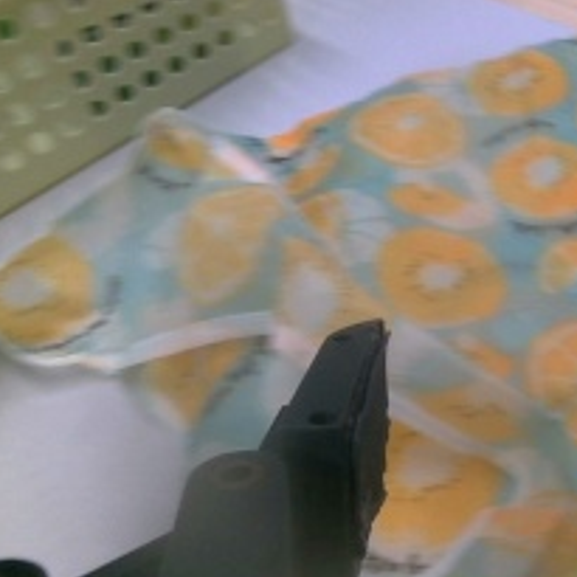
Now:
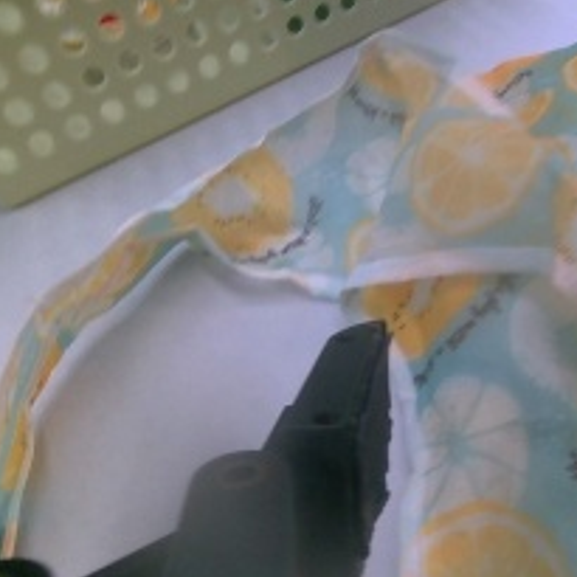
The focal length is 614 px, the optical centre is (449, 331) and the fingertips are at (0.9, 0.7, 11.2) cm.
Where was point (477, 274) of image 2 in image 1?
[235, 339]
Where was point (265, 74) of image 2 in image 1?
[75, 160]
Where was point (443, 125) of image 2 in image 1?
[206, 197]
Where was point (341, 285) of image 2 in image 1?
[125, 363]
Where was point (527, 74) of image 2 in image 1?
[322, 130]
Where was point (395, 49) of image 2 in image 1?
[179, 126]
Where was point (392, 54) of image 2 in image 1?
[179, 131]
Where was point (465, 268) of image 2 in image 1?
[223, 335]
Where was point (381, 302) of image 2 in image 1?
[169, 374]
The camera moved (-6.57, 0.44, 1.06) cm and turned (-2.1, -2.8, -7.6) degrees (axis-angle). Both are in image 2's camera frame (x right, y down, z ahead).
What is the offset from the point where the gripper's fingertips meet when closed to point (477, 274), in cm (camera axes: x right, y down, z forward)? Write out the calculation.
In image 1: (235, 339)
Lens distortion: small
Corrected for the turn = (235, 339) rotated by (2.1, 2.8, 7.6) degrees = (270, 291)
Disparity in x = 270 - 477 = -207 px
Pixels from centre = 270 - 449 = -179 px
Depth = (focal length * move right - pixels from centre * move ahead) / disparity = (614 * (-6.57) - (-179) * 1.06) / (-207) = (-4033.98 - (-189.74)) / (-207) = -3844.24 / (-207) = 18.6 cm
Right of the camera = (x - centre x) * depth / focal length = (477 - 449) * 18.6 / 614 = 0.8 cm
Down from the camera = (y - centre y) * depth / focal length = (274 - 331) * 18.6 / 614 = -1.7 cm
From the fingertips = (right, down, depth) - fingertips = (0.8, -1.7, 18.6) - (0.9, 0.7, 11.2) = (-0.1, -2.4, 7.4) cm
If I closed now, would that point be between the fingertips? no
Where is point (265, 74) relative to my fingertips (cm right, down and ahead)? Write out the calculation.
In image 1: (75, 160)
Lens distortion: small
Corrected for the turn = (75, 160) rotated by (2.1, 2.8, 7.6) degrees = (137, 95)
Disparity in x = 137 - 265 = -128 px
Pixels from centre = 137 - 449 = -312 px
Depth = (focal length * move right - pixels from centre * move ahead) / disparity = (614 * (-6.57) - (-312) * 1.06) / (-128) = (-4033.98 - (-330.72)) / (-128) = -3703.26 / (-128) = 28.9 cm
Right of the camera = (x - centre x) * depth / focal length = (265 - 449) * 28.9 / 614 = -8.7 cm
Down from the camera = (y - centre y) * depth / focal length = (74 - 331) * 28.9 / 614 = -12.1 cm
From the fingertips = (right, down, depth) - fingertips = (-8.7, -12.1, 28.9) - (0.9, 0.7, 11.2) = (-9.6, -12.8, 17.7) cm
If I closed now, would that point be between the fingertips? no
